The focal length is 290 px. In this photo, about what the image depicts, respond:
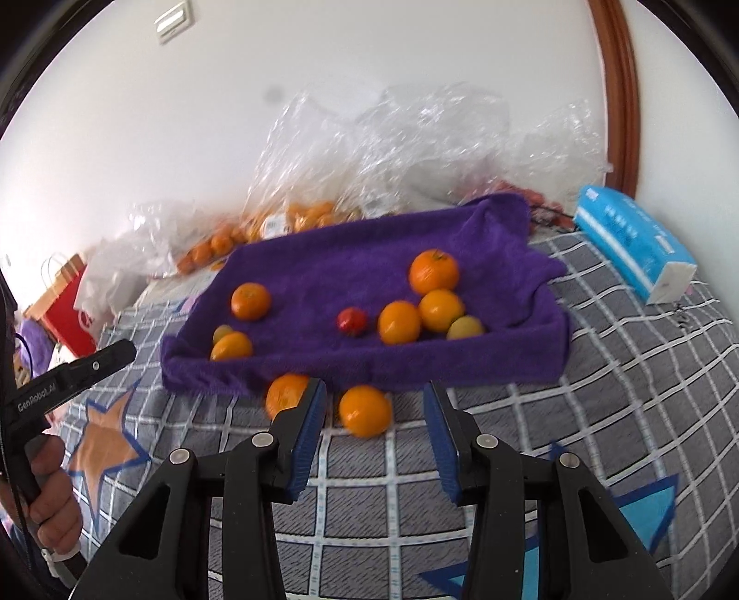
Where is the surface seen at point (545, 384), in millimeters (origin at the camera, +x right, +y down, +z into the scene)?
(116, 47, 166)

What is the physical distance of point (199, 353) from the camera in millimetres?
229

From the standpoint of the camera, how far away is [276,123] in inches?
12.59

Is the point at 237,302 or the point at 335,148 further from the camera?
the point at 335,148

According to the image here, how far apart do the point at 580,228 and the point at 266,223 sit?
452mm

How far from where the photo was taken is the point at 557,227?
295mm

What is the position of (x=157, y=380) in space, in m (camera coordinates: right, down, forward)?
(-0.234, 0.070, 0.236)

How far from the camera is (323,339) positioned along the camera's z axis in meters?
0.24

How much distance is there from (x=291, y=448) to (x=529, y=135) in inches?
20.75

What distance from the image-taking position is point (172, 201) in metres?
0.34

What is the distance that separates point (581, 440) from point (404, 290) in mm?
195

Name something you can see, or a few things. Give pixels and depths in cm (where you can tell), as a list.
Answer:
- red paper bag [64, 296]
- blue tissue pack [633, 240]
- small red tomato [352, 321]: 22.5 cm
- purple towel-lined tray [346, 259]: 32.6 cm

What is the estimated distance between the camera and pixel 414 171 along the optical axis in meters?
0.32

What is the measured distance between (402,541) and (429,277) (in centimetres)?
19.2

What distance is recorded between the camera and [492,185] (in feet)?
1.04

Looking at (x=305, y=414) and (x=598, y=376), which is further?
(x=598, y=376)

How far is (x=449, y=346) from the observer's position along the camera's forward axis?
0.17 meters

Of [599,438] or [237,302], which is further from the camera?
[237,302]
